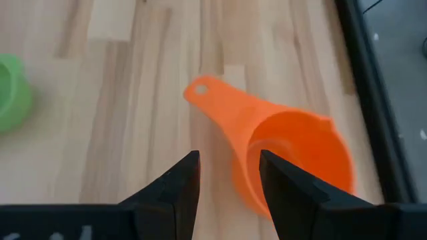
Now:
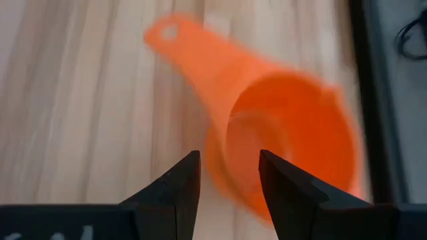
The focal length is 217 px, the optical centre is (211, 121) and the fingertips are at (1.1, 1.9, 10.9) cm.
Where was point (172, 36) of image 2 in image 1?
[203, 92]
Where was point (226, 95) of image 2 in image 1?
[244, 131]
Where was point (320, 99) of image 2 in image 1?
[319, 126]
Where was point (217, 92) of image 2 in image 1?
[238, 129]
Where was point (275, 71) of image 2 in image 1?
[280, 108]
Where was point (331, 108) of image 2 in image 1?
[329, 132]
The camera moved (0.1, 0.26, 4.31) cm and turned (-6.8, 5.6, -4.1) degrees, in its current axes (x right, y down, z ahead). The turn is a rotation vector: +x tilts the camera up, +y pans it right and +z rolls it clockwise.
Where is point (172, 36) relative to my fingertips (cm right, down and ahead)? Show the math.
In image 1: (203, 92)
Lens distortion: small
Corrected for the turn = (203, 92) rotated by (6.8, -5.6, 4.1) degrees = (184, 64)
Disparity in y = 64 - 36 = 28 px
Pixels from centre = 64 - 121 = -57 px
Depth = (focal length × move down - pixels from centre × move ahead) / disparity = (217 × 0.26 - (-57) × 4.31) / 28 = (56.42 - (-245.67)) / 28 = 302.09 / 28 = 10.8 cm
Right of the camera = (x - centre x) × depth / focal length = (172 - 211) × 10.8 / 217 = -1.9 cm
Down from the camera = (y - centre y) × depth / focal length = (36 - 121) × 10.8 / 217 = -4.2 cm
From the fingertips = (right, down, depth) - fingertips = (-1.9, -4.2, 10.8) - (1.1, 1.9, 10.9) = (-3.0, -6.1, -0.1) cm
Between the fingers? no
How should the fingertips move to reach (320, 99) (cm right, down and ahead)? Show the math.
In image 1: (319, 126)
Lens distortion: small
Corrected for the turn = (319, 126) rotated by (6.8, -5.6, 4.1) degrees = (294, 107)
Disparity in x = 294 - 320 = -26 px
Pixels from centre = 294 - 211 = 83 px
Depth = (focal length × move right - pixels from centre × move ahead) / disparity = (217 × 0.1 - 83 × 4.31) / (-26) = (21.7 - 357.73) / (-26) = -336.03 / (-26) = 12.9 cm
Right of the camera = (x - centre x) × depth / focal length = (320 - 211) × 12.9 / 217 = 6.5 cm
Down from the camera = (y - centre y) × depth / focal length = (99 - 121) × 12.9 / 217 = -1.3 cm
From the fingertips = (right, down, depth) - fingertips = (6.5, -1.3, 12.9) - (1.1, 1.9, 10.9) = (5.4, -3.2, 2.0) cm
Between the fingers? no
